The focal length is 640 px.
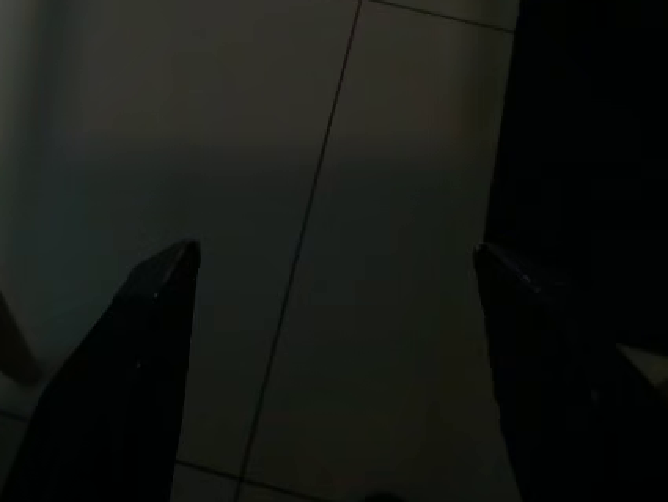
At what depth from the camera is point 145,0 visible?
82.3 centimetres

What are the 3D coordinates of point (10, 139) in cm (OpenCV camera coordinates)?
(-40.7, -14.0, 77.4)

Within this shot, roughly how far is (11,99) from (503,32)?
652mm

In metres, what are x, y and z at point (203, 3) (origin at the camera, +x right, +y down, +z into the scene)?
(-0.174, -0.331, 0.829)

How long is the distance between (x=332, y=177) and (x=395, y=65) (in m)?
0.178

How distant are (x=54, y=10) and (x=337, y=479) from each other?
68.4 cm

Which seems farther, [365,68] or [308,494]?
[365,68]

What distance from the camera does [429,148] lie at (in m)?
0.815

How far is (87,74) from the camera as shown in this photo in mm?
798

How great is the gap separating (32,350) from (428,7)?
660 mm

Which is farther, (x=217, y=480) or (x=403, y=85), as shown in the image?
(x=403, y=85)

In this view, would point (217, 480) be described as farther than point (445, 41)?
No

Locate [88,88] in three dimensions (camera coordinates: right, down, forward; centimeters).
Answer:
(-31.5, -20.8, 79.5)

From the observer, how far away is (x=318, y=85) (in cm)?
82.0

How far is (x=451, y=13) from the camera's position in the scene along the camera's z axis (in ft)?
2.812

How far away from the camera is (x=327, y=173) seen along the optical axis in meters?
0.795

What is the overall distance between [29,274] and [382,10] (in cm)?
56.3

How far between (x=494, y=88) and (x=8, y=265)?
644mm

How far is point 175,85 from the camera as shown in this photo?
2.639 ft

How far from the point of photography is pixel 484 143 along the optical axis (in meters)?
0.822

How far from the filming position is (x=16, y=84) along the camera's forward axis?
0.787 m
